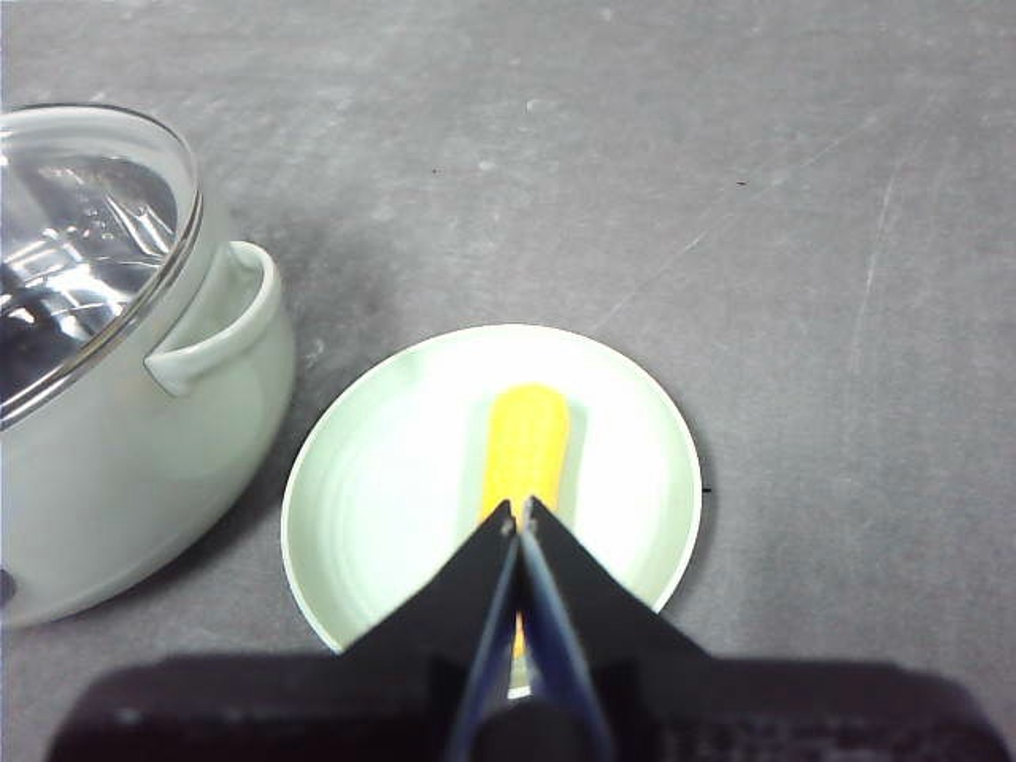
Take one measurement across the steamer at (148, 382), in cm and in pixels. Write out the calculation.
Physical size ≈ 22.5 cm
Opposite edges: (148, 116), (148, 577)
Apparent size = 577 − 116 = 461 px
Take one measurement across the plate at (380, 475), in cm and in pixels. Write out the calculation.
Physical size ≈ 20.0 cm
Opposite edges: (284, 503), (695, 454)
Apparent size = √((695 − 284)² + (503 − 454)²) = 414 px
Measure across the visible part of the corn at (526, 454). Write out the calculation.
Physical size ≈ 3.7 cm
Opposite edges: (487, 450), (563, 459)
Apparent size = √((563 − 487)² + (459 − 450)²) = 77 px
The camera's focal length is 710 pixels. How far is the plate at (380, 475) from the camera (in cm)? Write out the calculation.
Distance from the camera = focal length × physical size ÷ apparent size = 710 × 20.0 ÷ 414 = 34.3 cm
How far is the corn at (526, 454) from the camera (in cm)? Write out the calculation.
Distance from the camera = focal length × physical size ÷ apparent size = 710 × 3.7 ÷ 77 = 34.1 cm
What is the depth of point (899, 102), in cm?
53.3
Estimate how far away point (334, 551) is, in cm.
35.0
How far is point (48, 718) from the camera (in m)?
0.323
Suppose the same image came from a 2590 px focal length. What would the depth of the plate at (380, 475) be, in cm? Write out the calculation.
Distance from the camera = focal length × physical size ÷ apparent size = 2590 × 20.0 ÷ 414 = 125.1 cm
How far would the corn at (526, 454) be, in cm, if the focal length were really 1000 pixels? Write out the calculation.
Distance from the camera = focal length × physical size ÷ apparent size = 1000 × 3.7 ÷ 77 = 48.1 cm
